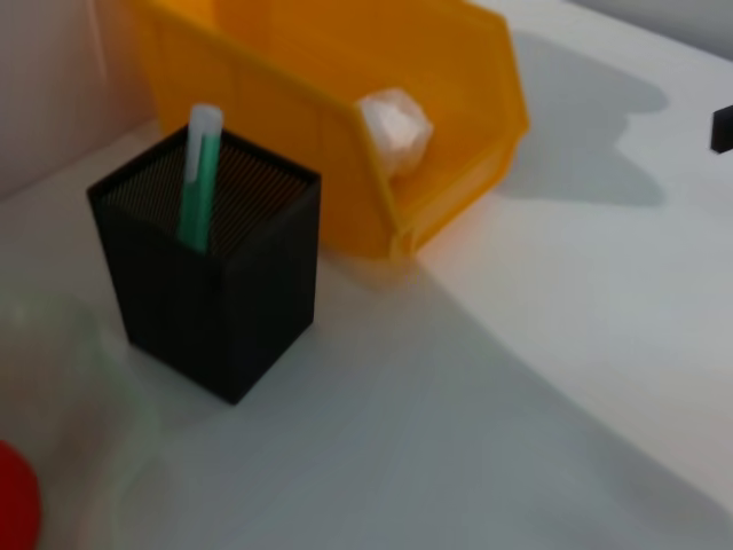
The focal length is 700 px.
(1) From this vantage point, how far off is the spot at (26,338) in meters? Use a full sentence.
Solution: The z-distance from the camera to the spot at (26,338) is 0.32 m.
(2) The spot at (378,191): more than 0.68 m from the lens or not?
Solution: no
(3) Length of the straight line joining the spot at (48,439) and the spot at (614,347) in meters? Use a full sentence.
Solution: The spot at (614,347) lies at a distance from the spot at (48,439) of about 0.30 m.
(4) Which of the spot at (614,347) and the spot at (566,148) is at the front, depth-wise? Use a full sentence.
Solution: Of the spot at (566,148) and the spot at (614,347), the one nearer the lens is the spot at (614,347).
